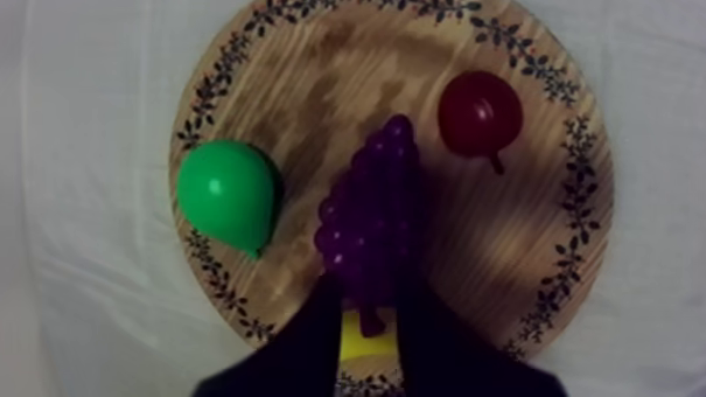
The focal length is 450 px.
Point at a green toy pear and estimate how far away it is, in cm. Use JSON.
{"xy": [226, 194], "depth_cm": 27.6}
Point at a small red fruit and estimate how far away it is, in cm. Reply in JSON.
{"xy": [480, 113], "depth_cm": 23.6}
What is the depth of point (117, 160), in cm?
37.4
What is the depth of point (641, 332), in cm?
27.4
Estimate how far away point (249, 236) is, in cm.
30.2
